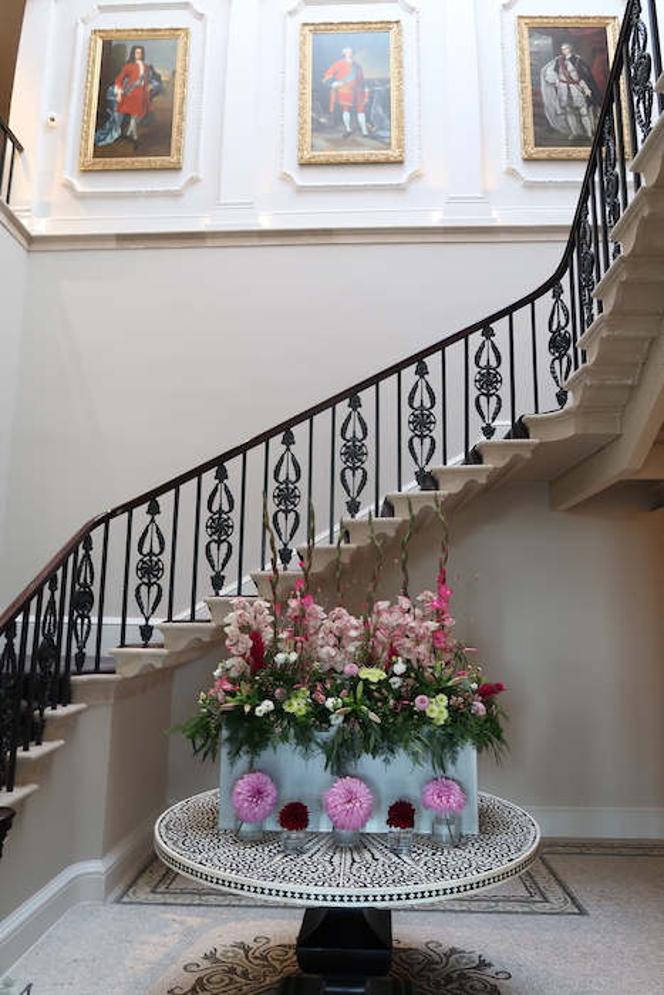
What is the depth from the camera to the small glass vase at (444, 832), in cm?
218.4
